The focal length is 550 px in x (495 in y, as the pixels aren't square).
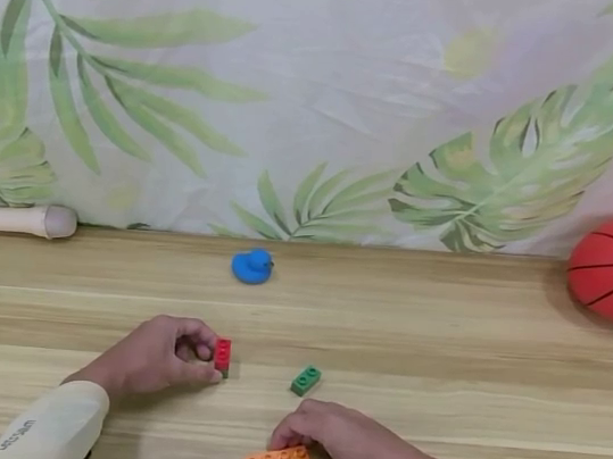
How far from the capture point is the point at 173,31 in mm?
527

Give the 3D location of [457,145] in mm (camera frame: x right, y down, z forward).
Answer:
(155, -96, 634)

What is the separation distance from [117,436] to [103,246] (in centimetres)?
29.5

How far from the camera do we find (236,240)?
2.436 ft

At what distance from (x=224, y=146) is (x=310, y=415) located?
337 mm

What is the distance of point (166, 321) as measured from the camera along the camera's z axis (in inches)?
21.03

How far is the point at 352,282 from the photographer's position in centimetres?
70.6

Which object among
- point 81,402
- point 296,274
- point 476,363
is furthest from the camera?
point 296,274

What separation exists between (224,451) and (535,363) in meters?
0.37

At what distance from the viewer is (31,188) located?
66.0 cm

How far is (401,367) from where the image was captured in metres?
0.62

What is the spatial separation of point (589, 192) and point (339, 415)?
17.03 inches

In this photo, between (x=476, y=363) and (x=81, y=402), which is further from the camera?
(x=476, y=363)

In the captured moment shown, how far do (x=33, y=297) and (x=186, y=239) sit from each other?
214 mm

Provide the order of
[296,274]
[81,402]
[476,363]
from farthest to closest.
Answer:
[296,274], [476,363], [81,402]

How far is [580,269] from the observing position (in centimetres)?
70.4

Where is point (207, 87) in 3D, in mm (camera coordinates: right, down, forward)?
(-101, -159, 577)

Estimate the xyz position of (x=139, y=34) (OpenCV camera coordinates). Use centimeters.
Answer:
(-15.4, -19.8, 51.9)

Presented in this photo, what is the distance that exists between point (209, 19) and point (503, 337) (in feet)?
1.61

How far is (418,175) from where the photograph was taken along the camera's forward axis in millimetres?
668

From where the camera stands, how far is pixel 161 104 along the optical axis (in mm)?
591
